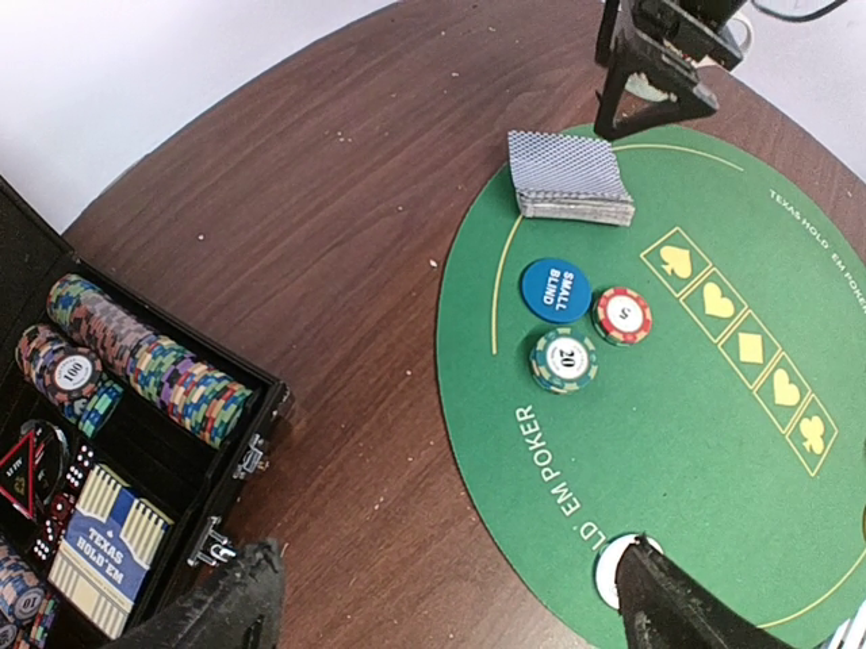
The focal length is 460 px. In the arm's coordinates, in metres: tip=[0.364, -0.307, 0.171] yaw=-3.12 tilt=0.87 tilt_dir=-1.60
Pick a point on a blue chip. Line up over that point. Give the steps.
Blue chip: pixel (555, 287)
Where the gripper would land: (436, 550)
Gap right in the picture ≈ 0.078 m
Gap up in the picture ≈ 0.166 m
Picture right, in the arm's axes = (cos(yaw), sin(yaw)) = (cos(-3.12), sin(-3.12)) = (-1.000, -0.022)
Picture up, in the arm's axes = (-sin(yaw), cos(yaw)) = (0.022, -1.000)
Move = gap right × picture right + gap up × picture up = 0.078 × (-1.000, -0.022) + 0.166 × (0.022, -1.000) = (-0.074, -0.168) m
New position = tip + move = (0.364, -0.307) + (-0.074, -0.168) = (0.290, -0.475) m
Distance to move = √((-0.074)² + (-0.168)²) = 0.184 m
Lined up to begin with (within 0.02 m)? 0.184 ≥ 0.02, so no
